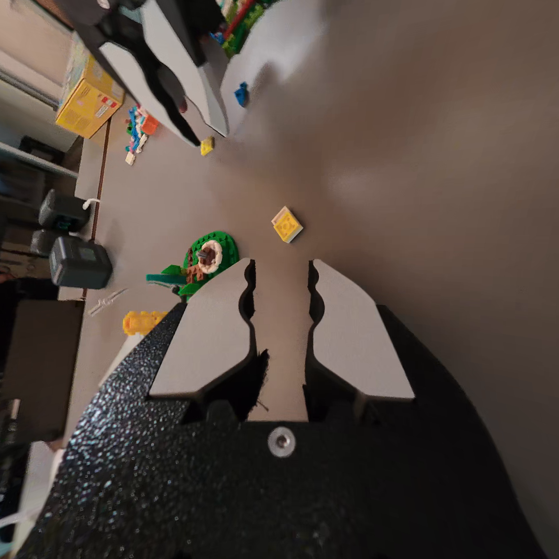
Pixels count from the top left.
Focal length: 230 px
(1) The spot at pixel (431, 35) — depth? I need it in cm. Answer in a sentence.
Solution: From the lens, the spot at pixel (431, 35) is about 13.7 centimetres away.
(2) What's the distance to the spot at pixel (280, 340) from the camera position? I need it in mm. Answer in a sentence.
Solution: The range from the camera to the spot at pixel (280, 340) is 168 millimetres.
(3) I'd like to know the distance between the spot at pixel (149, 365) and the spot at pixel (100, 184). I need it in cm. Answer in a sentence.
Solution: The 3D distance between the spot at pixel (149, 365) and the spot at pixel (100, 184) comes to 55.1 centimetres.
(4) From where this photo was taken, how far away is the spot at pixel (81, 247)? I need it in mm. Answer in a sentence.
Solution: In camera coordinates, the spot at pixel (81, 247) has a depth of 357 millimetres.
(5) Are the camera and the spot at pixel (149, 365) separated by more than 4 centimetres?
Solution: Yes.
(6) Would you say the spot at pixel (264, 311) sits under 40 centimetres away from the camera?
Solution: Yes.
